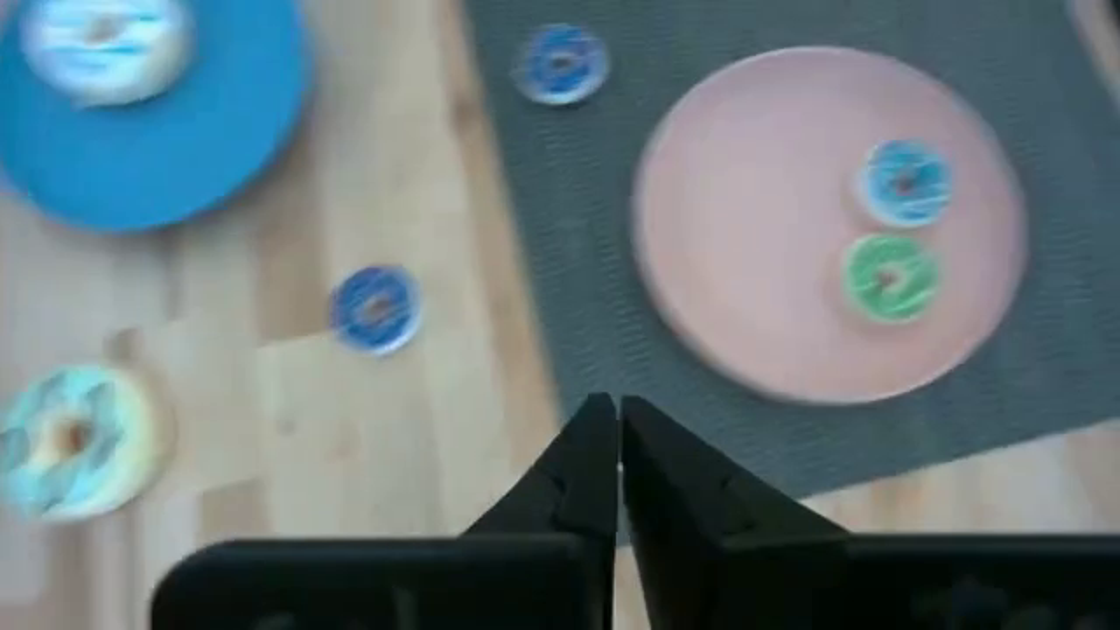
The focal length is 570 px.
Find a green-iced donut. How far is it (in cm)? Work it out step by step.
Position in the image: (888, 263)
Endpoints: (846, 279), (938, 279)
Size in the image = 938 − 846 = 92 px
True size ≈ 4.7 cm
Distance from the camera = focal length × true size ÷ size in the image = 570 × 4.7 ÷ 92 = 29.1 cm
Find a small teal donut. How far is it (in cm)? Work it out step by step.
Position in the image: (903, 175)
Endpoints: (867, 163), (943, 207)
Size in the image = √((943 − 867)² + (207 − 163)²) = 88 px
True size ≈ 4.5 cm
Distance from the camera = focal length × true size ÷ size in the image = 570 × 4.5 ÷ 88 = 29.1 cm
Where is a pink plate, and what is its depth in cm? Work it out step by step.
Position in the image: (753, 219)
Endpoints: (634, 225), (1024, 225)
Size in the image = 1024 − 634 = 390 px
True size ≈ 20.0 cm
Distance from the camera = focal length × true size ÷ size in the image = 570 × 20.0 ÷ 390 = 29.2 cm
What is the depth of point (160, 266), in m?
0.339
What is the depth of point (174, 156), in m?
0.344
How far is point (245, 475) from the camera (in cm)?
31.3
